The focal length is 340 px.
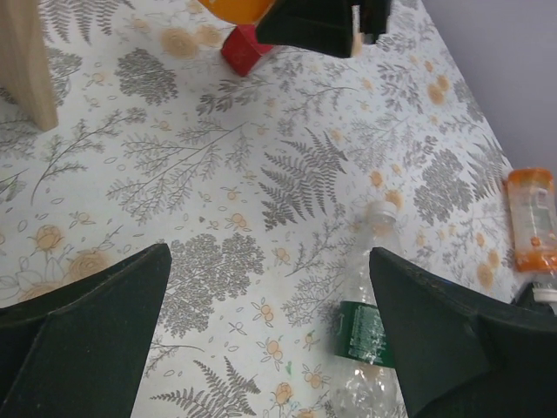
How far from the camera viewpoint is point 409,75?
0.549 m

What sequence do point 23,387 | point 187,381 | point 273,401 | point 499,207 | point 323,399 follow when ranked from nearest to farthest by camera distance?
point 23,387, point 187,381, point 273,401, point 323,399, point 499,207

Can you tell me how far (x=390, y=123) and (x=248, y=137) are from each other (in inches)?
9.32

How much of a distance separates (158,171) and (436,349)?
28.7cm

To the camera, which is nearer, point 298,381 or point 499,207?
point 298,381

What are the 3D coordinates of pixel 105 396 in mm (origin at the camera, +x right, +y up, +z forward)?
(-48, -54, 98)

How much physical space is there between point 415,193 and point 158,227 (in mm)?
357

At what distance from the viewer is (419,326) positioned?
10.3 centimetres

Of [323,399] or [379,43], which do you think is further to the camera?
[379,43]

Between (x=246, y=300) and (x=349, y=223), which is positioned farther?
(x=349, y=223)

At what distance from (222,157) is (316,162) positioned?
0.395 feet

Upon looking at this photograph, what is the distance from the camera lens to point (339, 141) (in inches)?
17.41

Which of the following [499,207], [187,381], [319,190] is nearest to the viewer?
[187,381]

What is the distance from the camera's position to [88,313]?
0.281 ft

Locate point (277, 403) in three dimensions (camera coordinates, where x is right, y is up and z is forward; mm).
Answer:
(5, -182, 323)

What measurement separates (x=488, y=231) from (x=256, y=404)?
0.459 m

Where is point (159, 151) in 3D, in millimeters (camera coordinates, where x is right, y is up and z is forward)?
(-108, 59, 329)

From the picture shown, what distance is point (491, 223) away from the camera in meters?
0.558

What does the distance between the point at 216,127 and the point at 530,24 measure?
0.577 m

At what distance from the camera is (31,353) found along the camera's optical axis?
2.64 inches

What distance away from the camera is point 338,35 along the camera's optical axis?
24.3 cm

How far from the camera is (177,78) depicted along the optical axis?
1.168ft

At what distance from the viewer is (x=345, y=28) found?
0.238m
